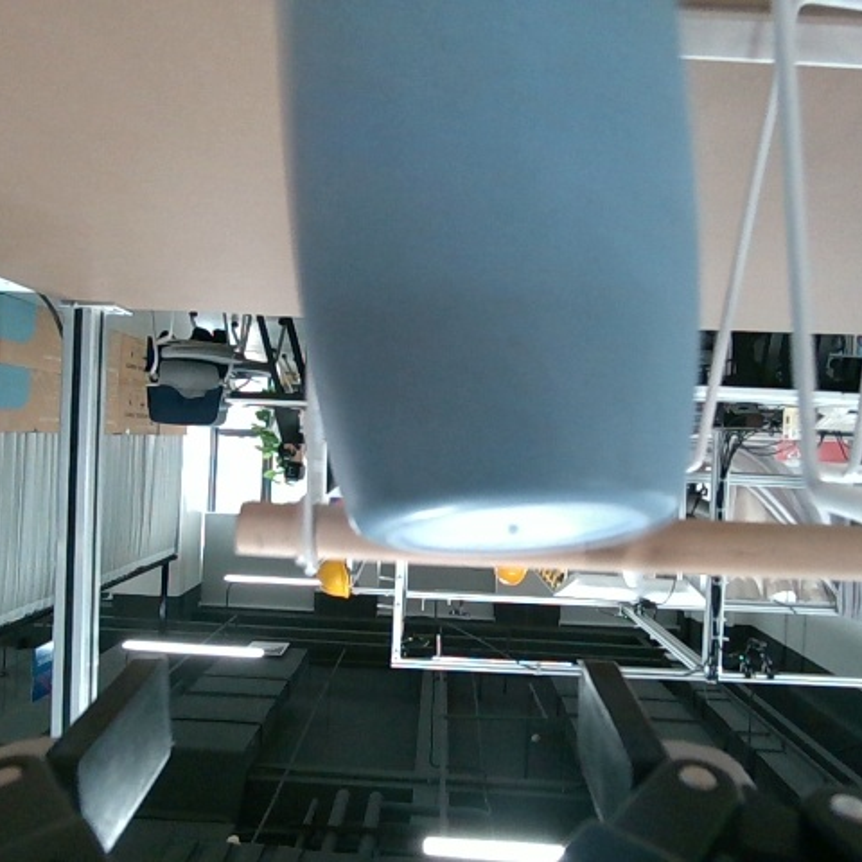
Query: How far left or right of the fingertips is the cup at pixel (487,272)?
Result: My estimate is 1.9 centimeters right.
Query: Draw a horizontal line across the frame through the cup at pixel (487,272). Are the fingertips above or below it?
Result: In the frame, the fingertips are below the cup at pixel (487,272).
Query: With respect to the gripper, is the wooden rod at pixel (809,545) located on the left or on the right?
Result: I'm going with right.
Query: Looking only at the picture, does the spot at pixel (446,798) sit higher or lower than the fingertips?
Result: The spot at pixel (446,798) is lower in the picture.
